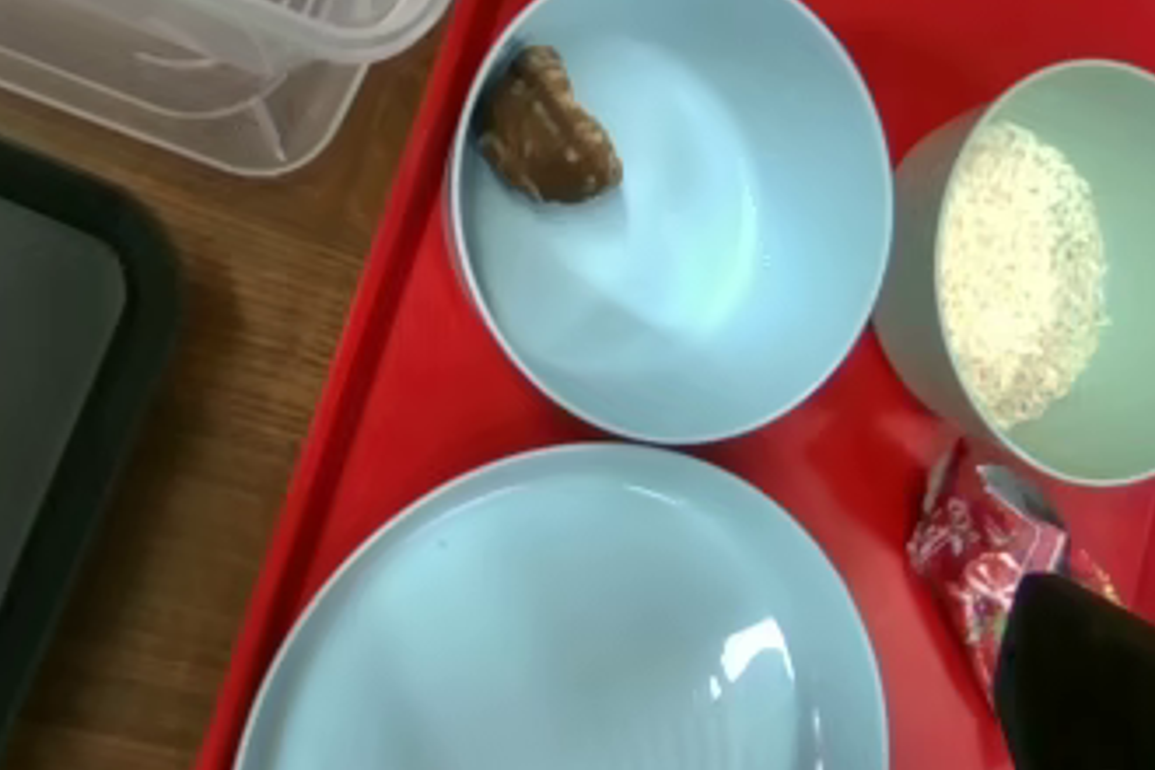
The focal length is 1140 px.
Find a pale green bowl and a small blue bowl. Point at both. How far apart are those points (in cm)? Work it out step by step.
Pale green bowl: at (1104, 110), depth ~ 33.9 cm
Small blue bowl: at (677, 295), depth ~ 32.3 cm
Gap across the image ~ 14.3 cm
Depth gap = 33.9 - 32.3 = 1.6 cm
Straight-line distance = sqrt(gap across the image**2 + depth gap**2) = sqrt(14.3**2 + 1.6**2) = 14.4 cm
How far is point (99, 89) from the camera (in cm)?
28.0
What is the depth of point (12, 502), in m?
0.27
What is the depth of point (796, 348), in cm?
29.7
